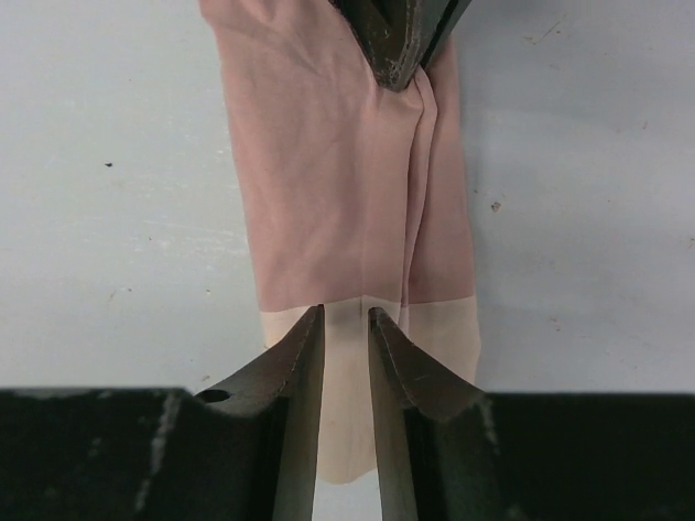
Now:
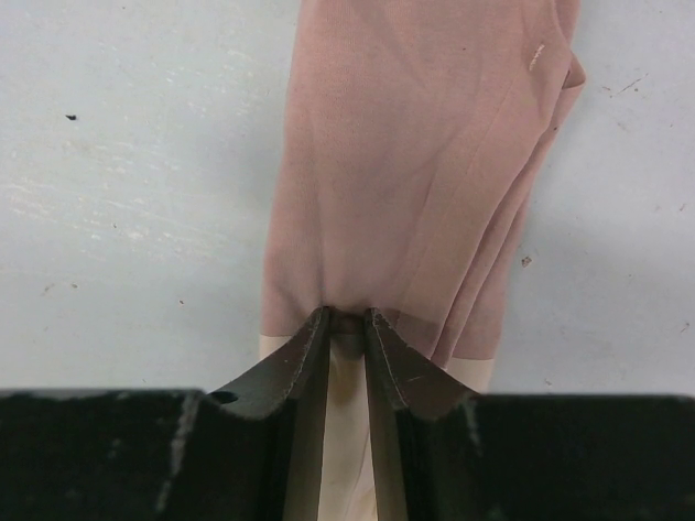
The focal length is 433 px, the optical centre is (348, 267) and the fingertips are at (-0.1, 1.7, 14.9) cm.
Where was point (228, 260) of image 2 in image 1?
[236, 251]
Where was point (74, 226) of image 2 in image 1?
[122, 244]
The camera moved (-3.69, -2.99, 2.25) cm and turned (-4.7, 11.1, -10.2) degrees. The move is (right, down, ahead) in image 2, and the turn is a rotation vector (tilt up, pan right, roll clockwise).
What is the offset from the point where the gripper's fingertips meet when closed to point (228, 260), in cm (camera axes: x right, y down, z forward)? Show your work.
In image 1: (236, 251)
Lens distortion: small
Corrected for the turn = (236, 251) rotated by (4.7, -11.1, 10.2) degrees = (148, 184)
Disparity in x = 148 − 228 = -80 px
Pixels from centre = 148 − 348 = -200 px
Depth = (focal length × move right − pixels from centre × move ahead) / disparity = (433 × (-3.69) − (-200) × 2.25) / (-80) = (-1597.77 − (-450)) / (-80) = -1147.77 / (-80) = 14.3 cm
Right of the camera = (x − centre x) × depth / focal length = (228 − 348) × 14.3 / 433 = -4.0 cm
Down from the camera = (y − centre y) × depth / focal length = (260 − 267) × 14.3 / 433 = -0.2 cm
From the fingertips = (right, down, depth) − fingertips = (-4.0, -0.2, 14.3) − (-0.1, 1.7, 14.9) = (-3.9, -1.9, -0.6) cm
Is that point where the fingertips would close? maybe
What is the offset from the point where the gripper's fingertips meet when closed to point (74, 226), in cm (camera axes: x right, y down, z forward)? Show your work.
In image 1: (122, 244)
Lens distortion: small
Corrected for the turn = (122, 244) rotated by (4.7, -11.1, 10.2) degrees = (11, 149)
Disparity in y = 149 − 226 = -77 px
Pixels from centre = 149 − 267 = -118 px
Depth = (focal length × move down − pixels from centre × move ahead) / disparity = (433 × (-2.99) − (-118) × 2.25) / (-77) = (-1294.67 − (-265.5)) / (-77) = -1029.17 / (-77) = 13.4 cm
Right of the camera ≈ -8.6 cm
Down from the camera ≈ -1.3 cm
From the fingertips = (right, down, depth) − fingertips = (-8.6, -1.3, 13.4) − (-0.1, 1.7, 14.9) = (-8.5, -3.0, -1.5) cm
Is that point where the fingertips would close? no
